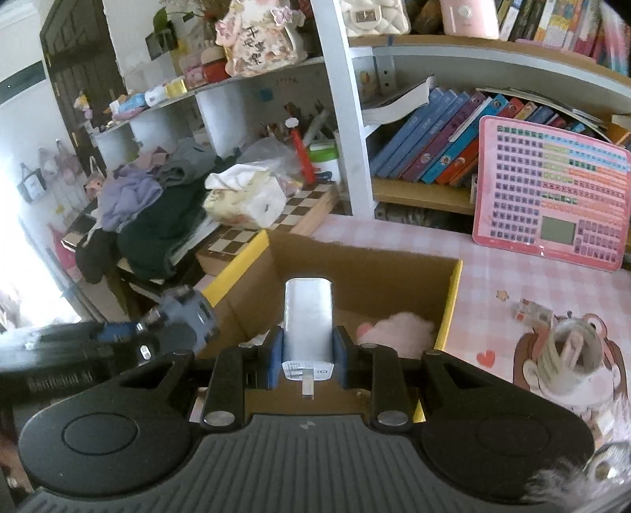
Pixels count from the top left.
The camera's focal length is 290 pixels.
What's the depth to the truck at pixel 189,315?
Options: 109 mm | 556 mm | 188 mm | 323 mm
188 mm
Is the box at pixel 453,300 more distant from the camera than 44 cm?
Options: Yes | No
No
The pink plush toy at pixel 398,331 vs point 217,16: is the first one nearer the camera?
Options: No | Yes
Yes
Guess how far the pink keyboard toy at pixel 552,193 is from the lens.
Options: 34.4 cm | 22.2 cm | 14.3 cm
34.4 cm
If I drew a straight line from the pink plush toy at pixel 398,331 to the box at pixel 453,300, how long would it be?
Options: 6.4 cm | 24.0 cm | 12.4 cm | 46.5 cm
6.4 cm
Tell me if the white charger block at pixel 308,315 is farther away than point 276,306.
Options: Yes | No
No
